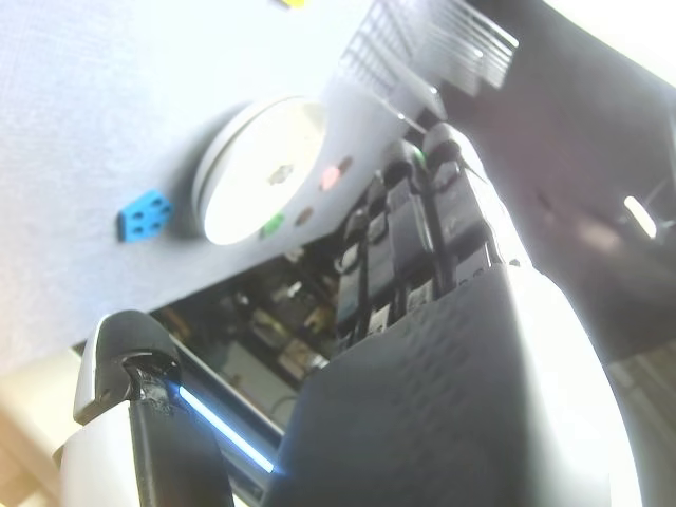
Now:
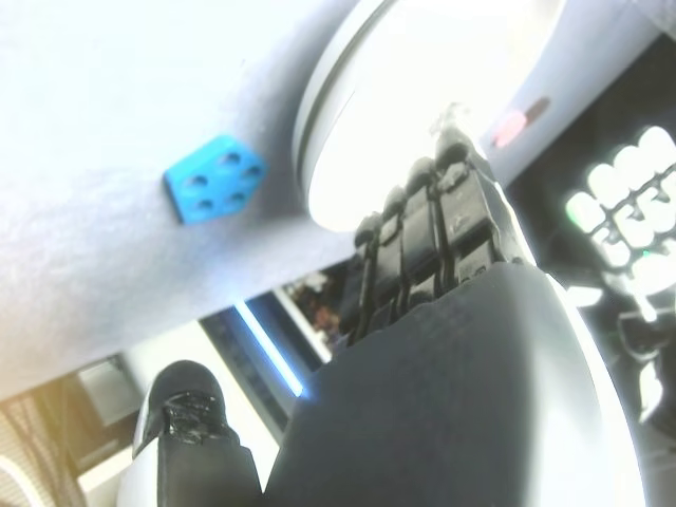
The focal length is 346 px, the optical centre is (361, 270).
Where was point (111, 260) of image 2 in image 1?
[77, 268]
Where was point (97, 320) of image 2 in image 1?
[56, 318]
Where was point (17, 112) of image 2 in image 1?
[59, 182]
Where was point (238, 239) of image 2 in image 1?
[153, 257]
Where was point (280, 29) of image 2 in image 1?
[182, 137]
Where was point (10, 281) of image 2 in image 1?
[22, 279]
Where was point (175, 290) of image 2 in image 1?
[109, 297]
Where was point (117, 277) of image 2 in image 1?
[77, 282]
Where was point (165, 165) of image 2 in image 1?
[120, 206]
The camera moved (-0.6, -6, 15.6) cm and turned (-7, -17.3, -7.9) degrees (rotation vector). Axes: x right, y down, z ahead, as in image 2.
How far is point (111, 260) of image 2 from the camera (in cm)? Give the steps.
Match in image 1: (77, 268)
Lens distortion: small
With the camera's turn undone = (77, 268) rotated by (7, 17.3, 7.9) degrees = (223, 203)
Disparity in x = 223 - 111 = 112 px
Pixels from centre = 223 - 361 = -138 px
Depth = (focal length * move right - pixels from centre * move ahead) / disparity = (346 * (-0.6) - (-138) * 15.6) / 112 = (-207.6 - (-2152.8)) / 112 = 1945.2 / 112 = 17.4 cm
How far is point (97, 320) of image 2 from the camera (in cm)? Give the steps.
Match in image 1: (56, 318)
Lens distortion: small
With the camera's turn undone = (56, 318) rotated by (7, 17.3, 7.9) degrees = (206, 242)
Disparity in x = 206 - 97 = 109 px
Pixels from centre = 206 - 361 = -155 px
Depth = (focal length * move right - pixels from centre * move ahead) / disparity = (346 * (-0.6) - (-155) * 15.6) / 109 = (-207.6 - (-2418)) / 109 = 2210.4 / 109 = 20.3 cm
